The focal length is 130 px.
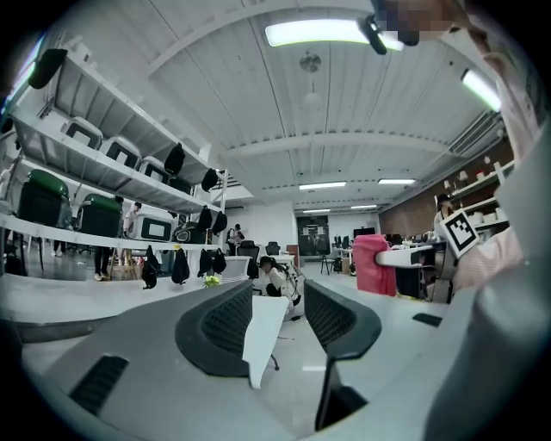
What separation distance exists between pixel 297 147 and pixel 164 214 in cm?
230.3

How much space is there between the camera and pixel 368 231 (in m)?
5.11

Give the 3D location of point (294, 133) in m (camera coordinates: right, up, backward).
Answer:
(0.272, 1.567, -2.172)

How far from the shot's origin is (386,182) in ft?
9.71

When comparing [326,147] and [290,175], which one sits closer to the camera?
[326,147]

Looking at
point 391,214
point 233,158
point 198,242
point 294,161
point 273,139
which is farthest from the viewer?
point 391,214

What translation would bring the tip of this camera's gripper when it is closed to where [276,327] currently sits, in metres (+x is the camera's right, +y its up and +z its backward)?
(-0.021, -0.474, -0.406)

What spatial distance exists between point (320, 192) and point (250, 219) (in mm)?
3032

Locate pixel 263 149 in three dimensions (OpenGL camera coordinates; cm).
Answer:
(-31.3, 131.3, -231.2)

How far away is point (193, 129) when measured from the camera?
5.088 feet

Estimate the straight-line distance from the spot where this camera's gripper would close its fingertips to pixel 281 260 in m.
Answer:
2.53

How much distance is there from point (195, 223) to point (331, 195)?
4.93 m

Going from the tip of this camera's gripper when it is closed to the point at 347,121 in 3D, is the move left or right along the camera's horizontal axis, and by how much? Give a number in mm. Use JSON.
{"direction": "right", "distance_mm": 1157}

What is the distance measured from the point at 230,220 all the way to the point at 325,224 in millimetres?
4112

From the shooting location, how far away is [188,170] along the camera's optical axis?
4.305 feet

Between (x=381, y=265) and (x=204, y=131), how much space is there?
2.66 m

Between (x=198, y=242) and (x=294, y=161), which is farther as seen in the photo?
(x=294, y=161)

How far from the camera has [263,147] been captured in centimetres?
231.3

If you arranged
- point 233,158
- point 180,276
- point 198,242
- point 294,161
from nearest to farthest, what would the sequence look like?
point 180,276, point 198,242, point 233,158, point 294,161

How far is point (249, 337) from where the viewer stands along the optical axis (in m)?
0.44

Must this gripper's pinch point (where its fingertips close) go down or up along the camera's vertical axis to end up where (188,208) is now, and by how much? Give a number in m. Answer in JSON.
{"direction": "up", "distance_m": 0.163}

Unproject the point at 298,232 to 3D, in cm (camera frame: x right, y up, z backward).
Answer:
(79.9, -59.9, -542.8)

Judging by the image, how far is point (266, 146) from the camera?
2.30 metres

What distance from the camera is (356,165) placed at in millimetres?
3035

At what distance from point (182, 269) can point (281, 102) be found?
232.2 centimetres

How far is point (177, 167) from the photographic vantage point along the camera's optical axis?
85.8cm
